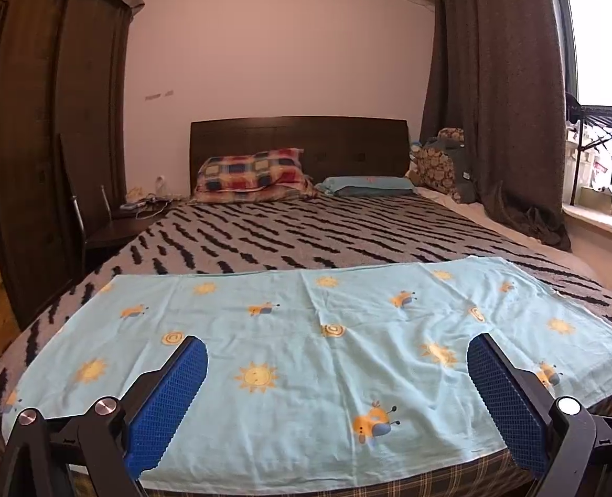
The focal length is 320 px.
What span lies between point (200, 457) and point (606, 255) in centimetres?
134.7

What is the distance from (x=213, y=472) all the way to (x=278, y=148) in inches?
76.79

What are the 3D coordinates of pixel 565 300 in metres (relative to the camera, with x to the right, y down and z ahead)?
(0.586, 0.120, 0.553)

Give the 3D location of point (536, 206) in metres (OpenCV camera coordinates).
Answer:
(0.979, -0.182, 1.117)

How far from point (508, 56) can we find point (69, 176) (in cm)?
223.0

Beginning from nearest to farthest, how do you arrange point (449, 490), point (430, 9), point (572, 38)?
point (449, 490), point (572, 38), point (430, 9)

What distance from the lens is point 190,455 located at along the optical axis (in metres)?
0.30

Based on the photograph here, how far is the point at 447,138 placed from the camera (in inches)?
70.32

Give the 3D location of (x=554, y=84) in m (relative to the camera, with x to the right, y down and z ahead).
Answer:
(0.994, -0.682, 0.900)

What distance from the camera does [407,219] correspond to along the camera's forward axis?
1.36m

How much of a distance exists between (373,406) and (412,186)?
5.492ft

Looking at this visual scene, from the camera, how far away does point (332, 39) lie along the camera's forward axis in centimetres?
187.6

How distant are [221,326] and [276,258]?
36.1 centimetres

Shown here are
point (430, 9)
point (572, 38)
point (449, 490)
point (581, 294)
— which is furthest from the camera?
point (430, 9)

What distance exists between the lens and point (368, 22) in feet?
6.04

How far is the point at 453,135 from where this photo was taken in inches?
70.62

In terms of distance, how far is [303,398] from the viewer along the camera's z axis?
386 mm

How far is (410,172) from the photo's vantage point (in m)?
2.07

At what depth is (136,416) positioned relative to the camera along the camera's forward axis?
0.224ft

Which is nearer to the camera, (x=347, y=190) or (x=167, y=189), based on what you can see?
(x=347, y=190)

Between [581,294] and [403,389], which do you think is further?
[581,294]

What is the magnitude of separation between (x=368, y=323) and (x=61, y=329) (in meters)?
0.61

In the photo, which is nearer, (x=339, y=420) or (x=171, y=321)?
(x=339, y=420)
